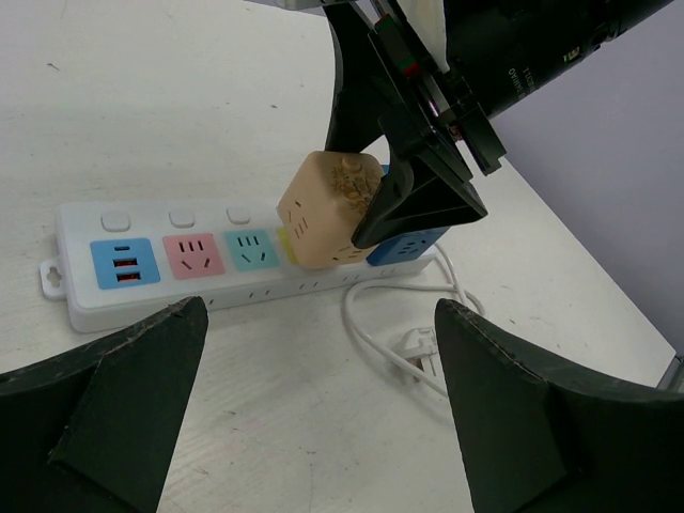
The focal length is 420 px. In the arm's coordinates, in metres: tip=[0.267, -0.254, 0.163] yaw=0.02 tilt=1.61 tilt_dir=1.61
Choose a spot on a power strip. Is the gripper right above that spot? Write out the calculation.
Power strip: at (134, 257)
Spot straight below the gripper: (211, 437)
Offset right in the image ≈ -0.074 m
Offset up in the image ≈ 0.086 m
Image right, in the arm's axes = (cos(yaw), sin(yaw)) = (cos(0.02), sin(0.02)) = (1.000, 0.020)
Image up, in the arm's axes = (-sin(yaw), cos(yaw)) = (-0.020, 1.000)
Move = offset right × image right + offset up × image up = -0.074 × (1.000, 0.020) + 0.086 × (-0.020, 1.000) = (-0.076, 0.085) m
Target = tip + move = (0.267, -0.254) + (-0.076, 0.085) = (0.191, -0.169) m
Distance to move = √((-0.076)² + 0.085²) = 0.114 m
Lined up (within 0.02 m)? 0.114 ≥ 0.02, so no
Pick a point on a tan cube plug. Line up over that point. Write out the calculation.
Tan cube plug: at (324, 203)
Spot straight below the gripper: (211, 437)
Offset right in the image ≈ 0.018 m
Offset up in the image ≈ 0.104 m
Image right, in the arm's axes = (cos(yaw), sin(yaw)) = (cos(0.02), sin(0.02)) = (1.000, 0.020)
Image up, in the arm's axes = (-sin(yaw), cos(yaw)) = (-0.020, 1.000)
Move = offset right × image right + offset up × image up = 0.018 × (1.000, 0.020) + 0.104 × (-0.020, 1.000) = (0.016, 0.104) m
Target = tip + move = (0.267, -0.254) + (0.016, 0.104) = (0.283, -0.150) m
Distance to move = √(0.016² + 0.104²) = 0.105 m
Already lined up (within 0.02 m)? 0.105 ≥ 0.02, so no
